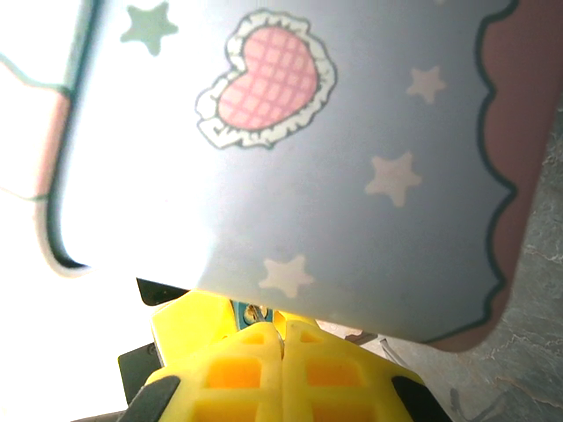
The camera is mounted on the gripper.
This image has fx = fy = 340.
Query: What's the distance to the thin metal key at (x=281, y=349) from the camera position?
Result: around 2.9 in
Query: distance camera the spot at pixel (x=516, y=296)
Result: around 6.6 in
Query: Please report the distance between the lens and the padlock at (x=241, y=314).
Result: around 4.2 in
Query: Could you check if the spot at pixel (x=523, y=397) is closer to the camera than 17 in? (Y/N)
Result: Y
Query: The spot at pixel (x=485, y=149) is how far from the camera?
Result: around 1.9 in
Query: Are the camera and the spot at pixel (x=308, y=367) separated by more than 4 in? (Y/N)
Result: N
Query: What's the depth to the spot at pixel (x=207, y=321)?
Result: around 4.3 in
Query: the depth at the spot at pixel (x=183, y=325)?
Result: around 4.5 in
